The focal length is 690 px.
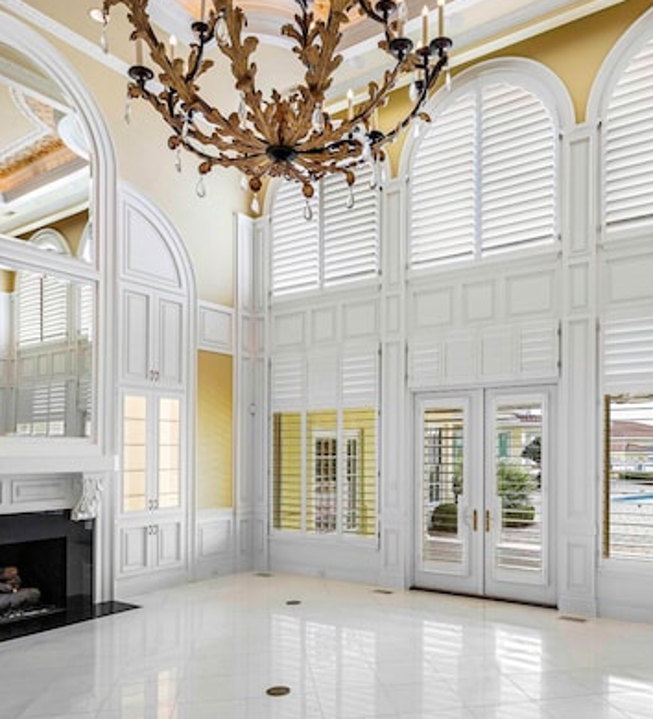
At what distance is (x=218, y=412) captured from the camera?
26.5 ft

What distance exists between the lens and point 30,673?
469 centimetres

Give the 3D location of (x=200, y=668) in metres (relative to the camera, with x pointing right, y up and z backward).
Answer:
(-0.83, -2.08, -4.66)

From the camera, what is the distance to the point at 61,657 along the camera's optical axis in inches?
198

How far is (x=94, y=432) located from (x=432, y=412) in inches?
129

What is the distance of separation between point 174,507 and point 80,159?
3547 mm

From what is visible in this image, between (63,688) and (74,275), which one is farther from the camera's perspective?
(74,275)

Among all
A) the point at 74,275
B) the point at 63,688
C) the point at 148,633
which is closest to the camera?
the point at 63,688

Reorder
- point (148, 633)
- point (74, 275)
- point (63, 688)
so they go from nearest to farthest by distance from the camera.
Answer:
point (63, 688), point (148, 633), point (74, 275)

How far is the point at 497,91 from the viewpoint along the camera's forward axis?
22.7 ft

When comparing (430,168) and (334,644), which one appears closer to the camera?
(334,644)

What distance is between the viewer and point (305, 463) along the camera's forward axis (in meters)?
8.05

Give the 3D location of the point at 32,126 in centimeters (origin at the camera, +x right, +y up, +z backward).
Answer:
(-252, 201, -640)

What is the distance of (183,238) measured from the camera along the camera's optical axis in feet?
25.5

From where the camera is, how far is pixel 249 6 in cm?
638

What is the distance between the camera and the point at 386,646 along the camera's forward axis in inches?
199

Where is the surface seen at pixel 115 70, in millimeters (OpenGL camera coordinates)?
(-1971, 2731, -6956)

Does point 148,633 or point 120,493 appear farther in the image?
point 120,493

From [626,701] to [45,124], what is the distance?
6.42m

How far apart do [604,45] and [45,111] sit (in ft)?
16.6

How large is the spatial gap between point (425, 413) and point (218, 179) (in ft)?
12.0

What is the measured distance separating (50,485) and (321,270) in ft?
12.0

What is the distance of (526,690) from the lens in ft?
13.3
